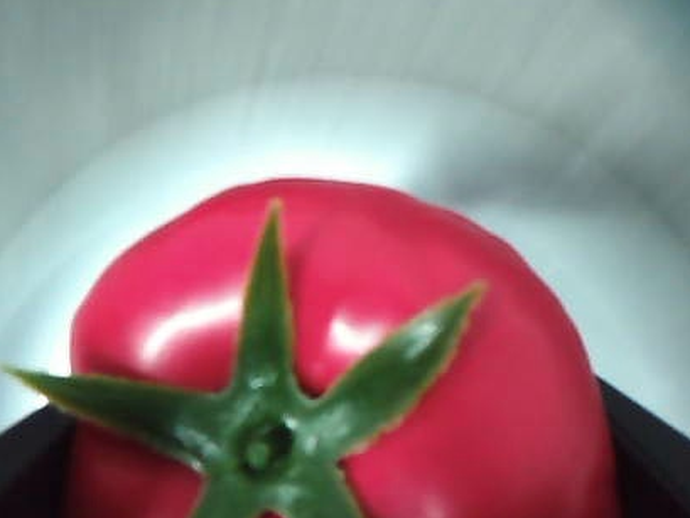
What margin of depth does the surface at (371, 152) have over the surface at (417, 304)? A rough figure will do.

Around 3 inches, I think.

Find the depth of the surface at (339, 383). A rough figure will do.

The camera is 4 inches from the surface at (339, 383).

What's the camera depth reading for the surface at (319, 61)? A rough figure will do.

About 8 inches.

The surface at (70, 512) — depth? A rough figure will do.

It's 4 inches away.

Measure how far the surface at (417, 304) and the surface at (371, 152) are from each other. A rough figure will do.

4 inches or so.

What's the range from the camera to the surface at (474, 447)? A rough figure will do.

That's 4 inches.

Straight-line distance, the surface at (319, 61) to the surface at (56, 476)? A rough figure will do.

Roughly 5 inches.

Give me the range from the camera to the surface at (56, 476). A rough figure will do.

4 inches.

